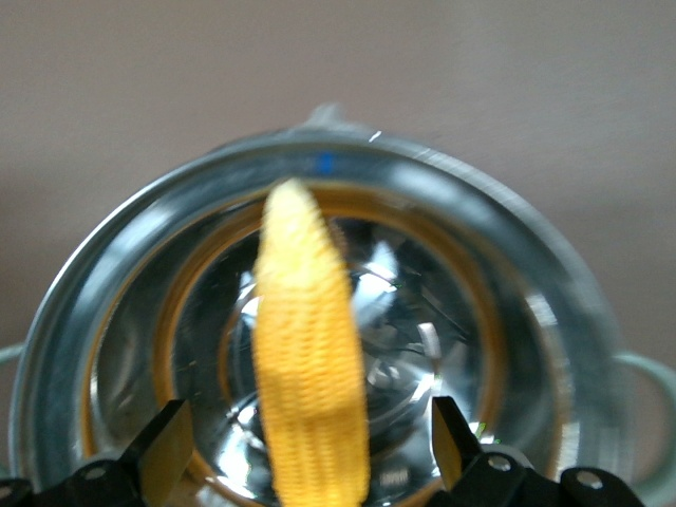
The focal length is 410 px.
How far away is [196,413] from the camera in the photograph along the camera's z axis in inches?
8.59

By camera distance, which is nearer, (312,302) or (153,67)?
(312,302)

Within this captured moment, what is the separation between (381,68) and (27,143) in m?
0.253

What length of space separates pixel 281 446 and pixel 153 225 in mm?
117

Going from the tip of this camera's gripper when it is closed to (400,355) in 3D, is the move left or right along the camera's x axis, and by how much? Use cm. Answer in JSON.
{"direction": "right", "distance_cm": 4.4}

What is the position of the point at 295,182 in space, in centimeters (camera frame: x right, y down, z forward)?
(-2.0, -3.2, 18.0)

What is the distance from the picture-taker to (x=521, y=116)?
273 mm

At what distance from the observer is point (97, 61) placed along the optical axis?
28.0 cm

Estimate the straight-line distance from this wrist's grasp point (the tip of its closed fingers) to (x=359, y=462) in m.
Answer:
0.057

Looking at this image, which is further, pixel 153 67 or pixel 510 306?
pixel 153 67

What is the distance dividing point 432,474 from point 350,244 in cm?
13.1

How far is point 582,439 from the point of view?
0.182 metres

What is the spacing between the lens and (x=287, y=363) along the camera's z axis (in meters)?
0.181

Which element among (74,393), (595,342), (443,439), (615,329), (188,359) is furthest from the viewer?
(615,329)

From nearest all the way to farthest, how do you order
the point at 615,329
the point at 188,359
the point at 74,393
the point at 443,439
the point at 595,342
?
the point at 443,439, the point at 74,393, the point at 595,342, the point at 188,359, the point at 615,329

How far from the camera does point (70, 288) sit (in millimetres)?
166

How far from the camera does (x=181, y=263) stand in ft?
0.648

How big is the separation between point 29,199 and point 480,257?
0.306m

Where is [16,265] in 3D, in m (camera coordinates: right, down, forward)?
(-0.234, 0.008, 0.292)

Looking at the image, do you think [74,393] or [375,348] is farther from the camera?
[375,348]

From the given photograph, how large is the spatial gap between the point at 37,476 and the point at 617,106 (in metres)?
0.376

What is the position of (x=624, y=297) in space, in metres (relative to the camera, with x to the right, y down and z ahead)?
(0.196, 0.029, 0.279)

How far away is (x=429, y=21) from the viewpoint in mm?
271

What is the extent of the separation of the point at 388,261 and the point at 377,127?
106 mm

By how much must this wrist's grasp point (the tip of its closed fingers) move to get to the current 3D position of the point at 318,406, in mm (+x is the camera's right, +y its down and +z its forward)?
(1, 8, 20)

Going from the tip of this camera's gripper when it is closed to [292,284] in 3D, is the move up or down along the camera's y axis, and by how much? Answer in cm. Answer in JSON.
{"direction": "up", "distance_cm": 4.7}

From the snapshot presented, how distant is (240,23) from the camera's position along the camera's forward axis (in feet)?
0.903
